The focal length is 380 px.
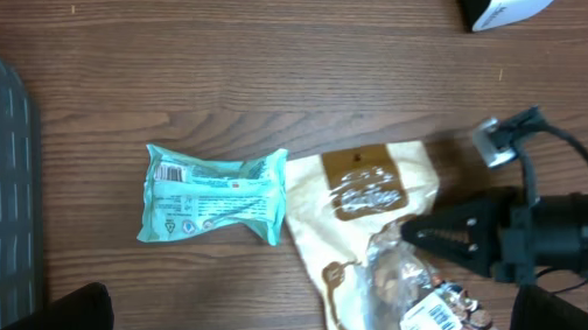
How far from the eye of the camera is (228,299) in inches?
13.63

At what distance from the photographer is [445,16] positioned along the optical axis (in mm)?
400

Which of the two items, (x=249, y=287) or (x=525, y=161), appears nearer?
(x=525, y=161)

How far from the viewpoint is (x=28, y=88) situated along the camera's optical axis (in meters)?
0.342

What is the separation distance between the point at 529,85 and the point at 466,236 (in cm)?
20.3

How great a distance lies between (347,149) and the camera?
0.373 metres

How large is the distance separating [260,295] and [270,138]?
0.148m

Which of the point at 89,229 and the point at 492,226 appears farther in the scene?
the point at 89,229

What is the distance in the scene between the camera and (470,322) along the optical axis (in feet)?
1.188

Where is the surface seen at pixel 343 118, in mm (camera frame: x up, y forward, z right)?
(46, 376, 49)

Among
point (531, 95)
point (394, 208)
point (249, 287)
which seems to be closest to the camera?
point (249, 287)

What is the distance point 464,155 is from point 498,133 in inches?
3.86

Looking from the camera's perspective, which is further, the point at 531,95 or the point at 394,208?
the point at 531,95

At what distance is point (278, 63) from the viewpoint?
1.222 ft

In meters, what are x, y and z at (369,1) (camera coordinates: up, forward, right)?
(0.169, 0.391, 0.078)

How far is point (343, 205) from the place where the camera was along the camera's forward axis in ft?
1.205

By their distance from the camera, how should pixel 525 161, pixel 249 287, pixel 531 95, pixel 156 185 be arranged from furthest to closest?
pixel 531 95 → pixel 249 287 → pixel 156 185 → pixel 525 161

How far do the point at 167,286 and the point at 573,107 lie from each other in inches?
18.29

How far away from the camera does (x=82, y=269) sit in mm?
334

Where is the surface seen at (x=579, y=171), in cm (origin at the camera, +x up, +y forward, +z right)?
(-0.8, 40.3, 31.5)

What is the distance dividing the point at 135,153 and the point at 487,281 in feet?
1.204

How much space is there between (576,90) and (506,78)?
88mm

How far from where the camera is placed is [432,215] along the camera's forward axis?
33.2 centimetres
